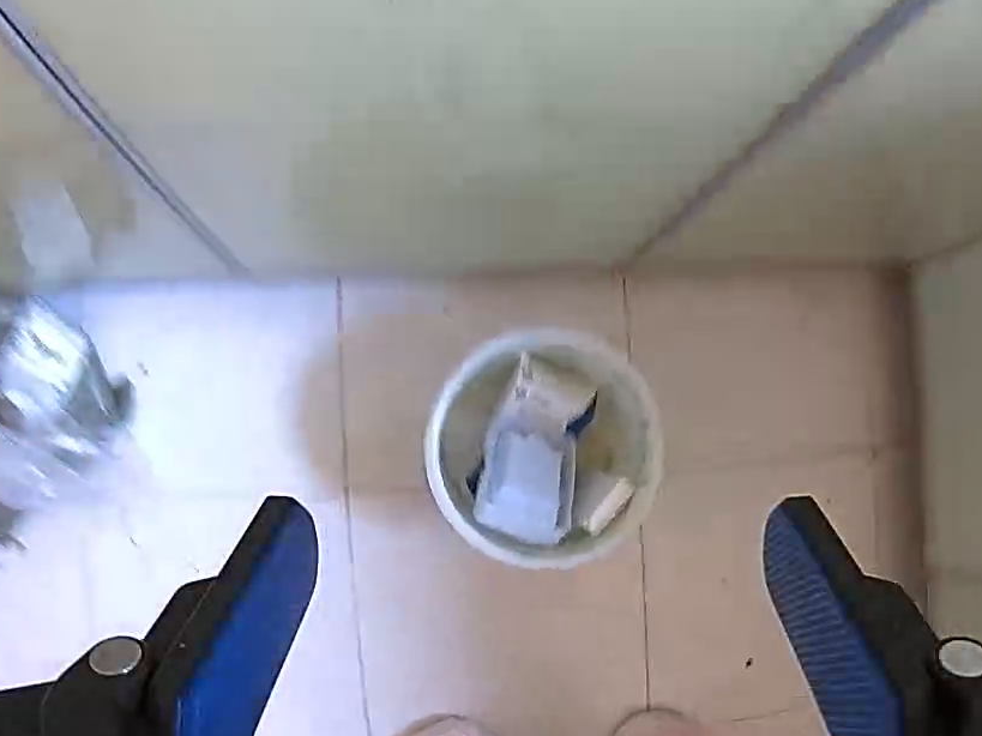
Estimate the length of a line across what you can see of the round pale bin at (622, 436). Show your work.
Actual span ≈ 18.8 cm
Edge pixels: (543, 329), (543, 568)
Span in pixels = 568 − 329 = 239 px
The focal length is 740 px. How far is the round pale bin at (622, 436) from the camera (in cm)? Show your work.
Depth = focal length × actual span ÷ span in pixels = 740 × 18.8 ÷ 239 = 58.2 cm
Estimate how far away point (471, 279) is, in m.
0.701
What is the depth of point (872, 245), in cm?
66.1
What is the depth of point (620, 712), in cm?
65.7
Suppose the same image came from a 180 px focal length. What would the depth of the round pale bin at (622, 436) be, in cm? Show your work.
Depth = focal length × actual span ÷ span in pixels = 180 × 18.8 ÷ 239 = 14.2 cm
